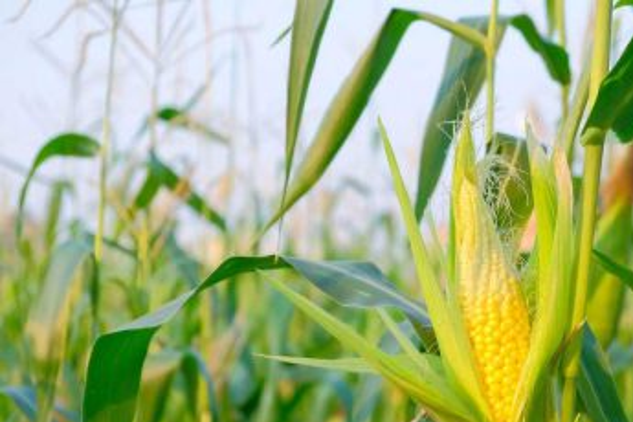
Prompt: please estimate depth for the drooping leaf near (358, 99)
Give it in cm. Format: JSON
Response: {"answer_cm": 132.4}

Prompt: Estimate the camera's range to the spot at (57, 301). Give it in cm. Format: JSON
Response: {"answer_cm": 160.6}

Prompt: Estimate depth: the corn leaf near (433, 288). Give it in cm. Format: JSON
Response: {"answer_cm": 116.0}

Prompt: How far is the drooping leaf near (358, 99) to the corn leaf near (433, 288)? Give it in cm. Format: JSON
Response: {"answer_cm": 21.8}

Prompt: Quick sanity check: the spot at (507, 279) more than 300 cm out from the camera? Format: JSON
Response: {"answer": false}

